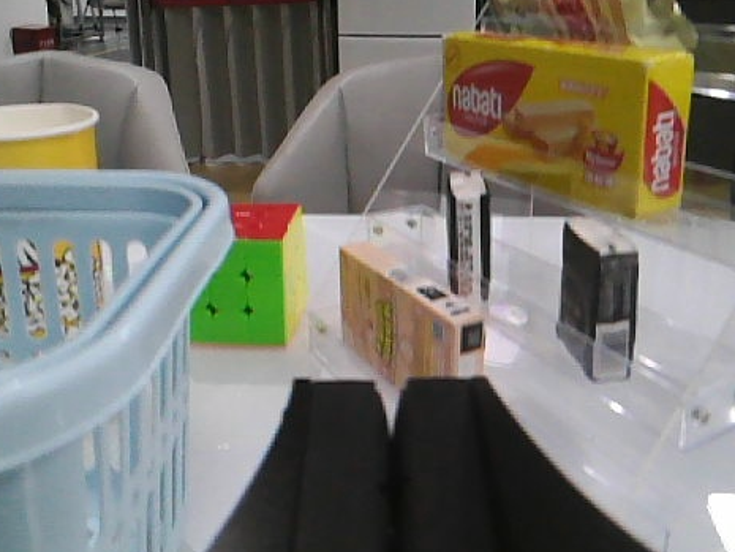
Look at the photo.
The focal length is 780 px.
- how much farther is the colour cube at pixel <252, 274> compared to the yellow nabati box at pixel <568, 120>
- 13.1 centimeters.
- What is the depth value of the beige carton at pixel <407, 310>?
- 51.4 centimeters.
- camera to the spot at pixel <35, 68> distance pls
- 112.6 centimeters.
